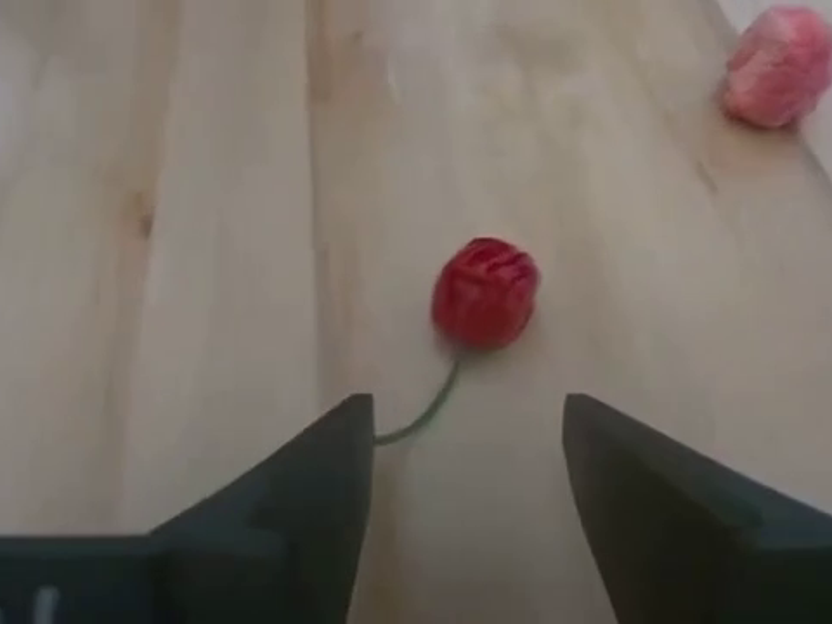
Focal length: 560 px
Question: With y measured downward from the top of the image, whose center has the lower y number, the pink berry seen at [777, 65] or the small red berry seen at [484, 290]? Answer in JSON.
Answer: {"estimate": "the pink berry"}

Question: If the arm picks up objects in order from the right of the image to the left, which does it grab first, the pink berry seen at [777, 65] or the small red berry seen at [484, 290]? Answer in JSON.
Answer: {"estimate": "the pink berry"}

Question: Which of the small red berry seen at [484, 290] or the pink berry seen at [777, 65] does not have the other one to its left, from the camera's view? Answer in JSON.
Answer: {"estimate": "the small red berry"}

